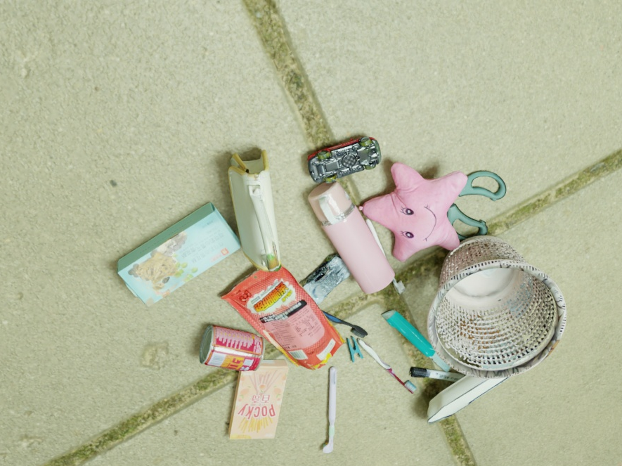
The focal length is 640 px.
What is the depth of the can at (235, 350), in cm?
108.2
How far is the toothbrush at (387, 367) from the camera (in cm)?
124.6
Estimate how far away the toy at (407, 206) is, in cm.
109.7
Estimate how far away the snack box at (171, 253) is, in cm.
99.2
